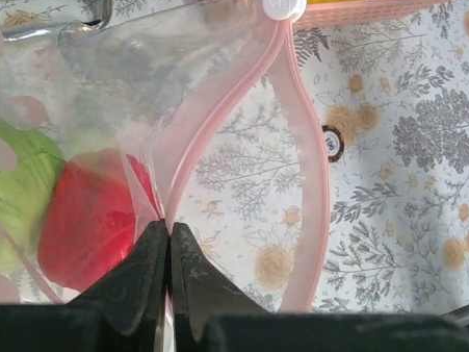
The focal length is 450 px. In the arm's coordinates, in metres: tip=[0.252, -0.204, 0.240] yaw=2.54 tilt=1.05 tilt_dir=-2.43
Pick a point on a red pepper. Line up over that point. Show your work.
Red pepper: pixel (88, 235)
Where the gripper would land: (90, 231)
Gap right in the image ~ -0.001 m
Gap up in the image ~ -0.002 m
Image right, in the arm's axes = (cos(yaw), sin(yaw)) = (cos(2.54), sin(2.54)) = (-0.824, 0.566)
Image up, in the arm's axes = (-sin(yaw), cos(yaw)) = (-0.566, -0.824)
Move = gap right * image right + gap up * image up = -0.001 * (-0.824, 0.566) + (-0.002) * (-0.566, -0.824) = (0.002, 0.001) m
Goal = tip + move = (0.252, -0.204) + (0.002, 0.001) = (0.254, -0.203) m
Length of the move = sqrt(0.002**2 + 0.001**2) = 0.002 m
Lined up before moving (within 0.02 m)? 0.002 < 0.02, so yes
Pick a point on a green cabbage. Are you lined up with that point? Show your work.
Green cabbage: pixel (18, 191)
Where the gripper would land: (90, 231)
Gap right in the image ~ -0.038 m
Gap up in the image ~ 0.024 m
Image right, in the arm's axes = (cos(yaw), sin(yaw)) = (cos(2.54), sin(2.54)) = (-0.824, 0.566)
Image up, in the arm's axes = (-sin(yaw), cos(yaw)) = (-0.566, -0.824)
Move = gap right * image right + gap up * image up = -0.038 * (-0.824, 0.566) + 0.024 * (-0.566, -0.824) = (0.018, -0.041) m
Goal = tip + move = (0.252, -0.204) + (0.018, -0.041) = (0.270, -0.245) m
Length of the move = sqrt(0.018**2 + (-0.041)**2) = 0.045 m
Lined up (within 0.02 m)? 0.045 >= 0.02, so no
